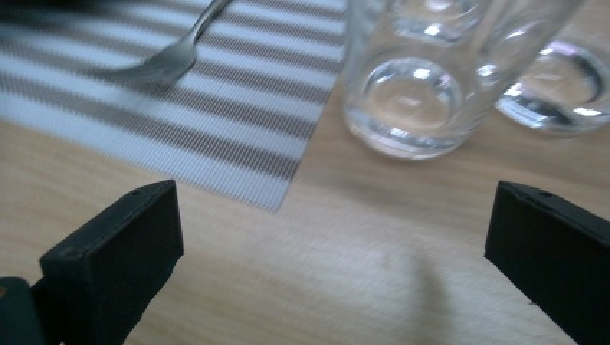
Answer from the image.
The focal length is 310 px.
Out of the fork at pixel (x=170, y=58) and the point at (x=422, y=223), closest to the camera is the point at (x=422, y=223).
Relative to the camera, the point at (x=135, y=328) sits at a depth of 10.8 centimetres.
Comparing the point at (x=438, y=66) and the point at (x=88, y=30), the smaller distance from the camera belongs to the point at (x=438, y=66).
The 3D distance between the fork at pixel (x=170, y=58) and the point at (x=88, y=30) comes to 6.3 centimetres.
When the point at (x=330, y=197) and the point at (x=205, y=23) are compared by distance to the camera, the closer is the point at (x=330, y=197).
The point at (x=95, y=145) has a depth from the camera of 14.7 centimetres.
